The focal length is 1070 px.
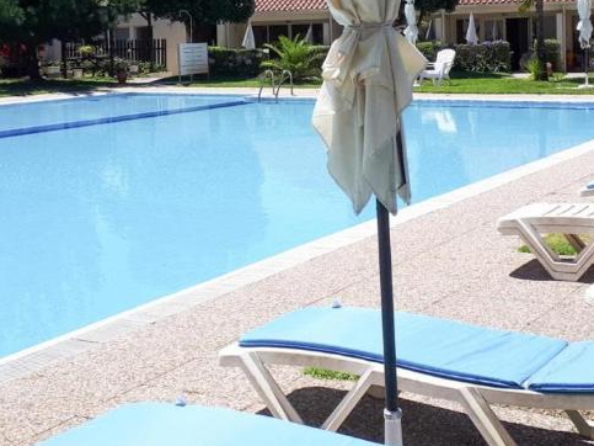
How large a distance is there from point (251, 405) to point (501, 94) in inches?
884

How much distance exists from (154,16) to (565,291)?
32.7 meters

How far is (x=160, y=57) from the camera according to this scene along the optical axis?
41.5 meters

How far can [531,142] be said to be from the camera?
62.6 feet

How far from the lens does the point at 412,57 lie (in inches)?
164

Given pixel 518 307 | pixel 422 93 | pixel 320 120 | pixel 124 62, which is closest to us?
pixel 320 120

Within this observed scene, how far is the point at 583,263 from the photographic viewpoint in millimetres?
7913

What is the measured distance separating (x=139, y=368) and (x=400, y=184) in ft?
8.23

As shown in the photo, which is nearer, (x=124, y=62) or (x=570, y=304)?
(x=570, y=304)

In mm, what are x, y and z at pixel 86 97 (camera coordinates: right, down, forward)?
(-6080, -3608, 30766)

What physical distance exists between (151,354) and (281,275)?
2223 millimetres

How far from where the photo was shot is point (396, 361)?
184 inches

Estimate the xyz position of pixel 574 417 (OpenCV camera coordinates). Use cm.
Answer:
(128, 89, 503)

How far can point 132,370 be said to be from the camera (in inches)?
241

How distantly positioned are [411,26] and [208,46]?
10519mm

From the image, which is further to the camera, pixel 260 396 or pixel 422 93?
pixel 422 93

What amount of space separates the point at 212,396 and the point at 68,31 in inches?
1158

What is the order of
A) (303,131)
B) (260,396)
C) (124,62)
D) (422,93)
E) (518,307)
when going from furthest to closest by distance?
(124,62), (422,93), (303,131), (518,307), (260,396)

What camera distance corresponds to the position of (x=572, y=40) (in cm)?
3694

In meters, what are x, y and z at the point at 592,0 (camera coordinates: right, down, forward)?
(9.95, -7.49, 36.06)

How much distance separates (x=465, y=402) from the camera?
4516 millimetres

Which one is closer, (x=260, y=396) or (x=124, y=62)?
(x=260, y=396)

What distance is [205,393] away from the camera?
224 inches
